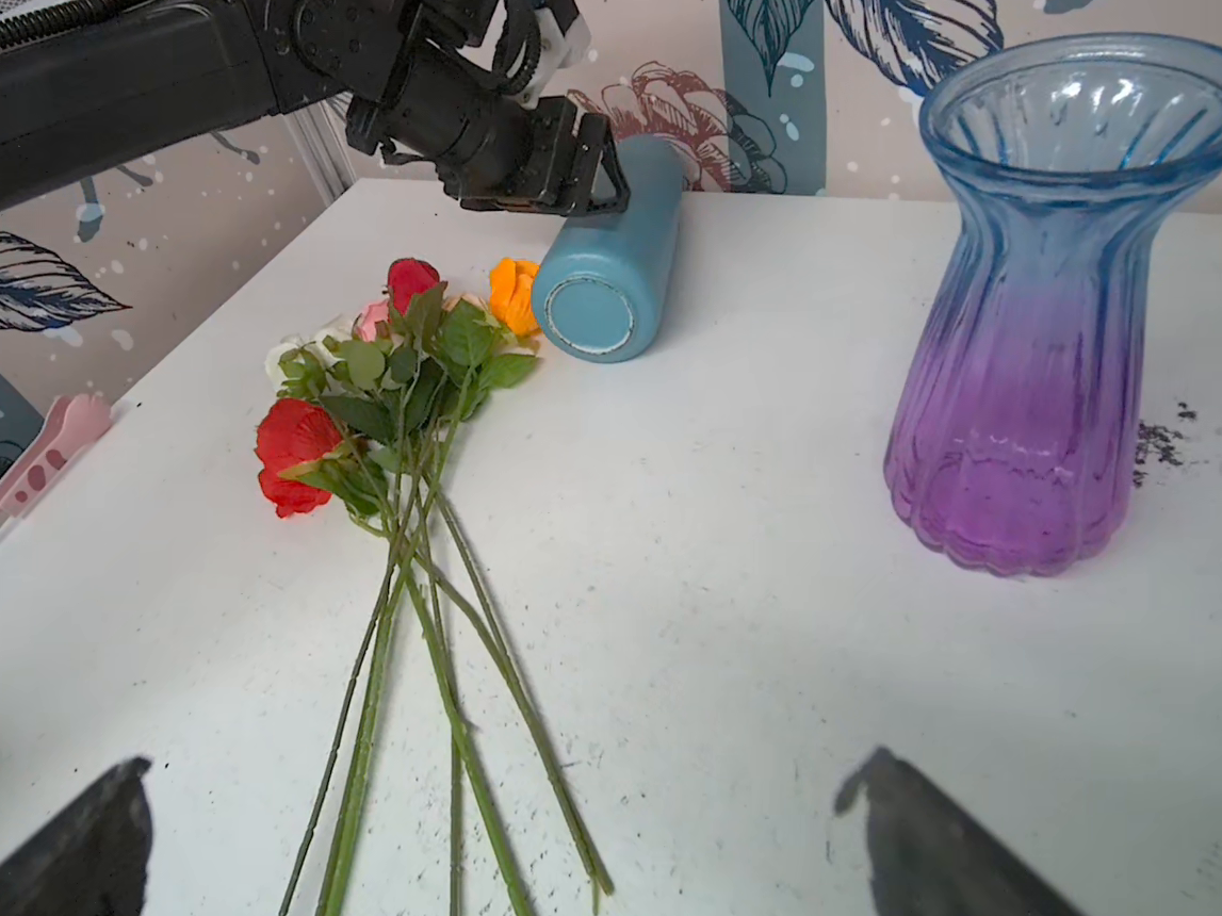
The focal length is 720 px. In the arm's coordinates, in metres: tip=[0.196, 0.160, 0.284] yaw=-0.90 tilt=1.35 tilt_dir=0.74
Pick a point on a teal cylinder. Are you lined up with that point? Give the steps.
Teal cylinder: at (601, 277)
Where the gripper would land if lowered straight down: below the image
Offset right in the image ~ 0.018 m
Offset up in the image ~ 0.391 m
Image right, in the arm's axes = (cos(yaw), sin(yaw)) = (cos(-0.90), sin(-0.90)) = (0.622, -0.783)
Image up, in the arm's axes = (-sin(yaw), cos(yaw)) = (0.783, 0.622)
Move = offset right * image right + offset up * image up = 0.018 * (0.622, -0.783) + 0.391 * (0.783, 0.622) = (0.317, 0.229) m
New position = tip + move = (0.196, 0.160) + (0.317, 0.229) = (0.513, 0.389) m
Distance to move = sqrt(0.317**2 + 0.229**2) = 0.391 m
Lined up (within 0.02 m)? 0.391 >= 0.02, so no
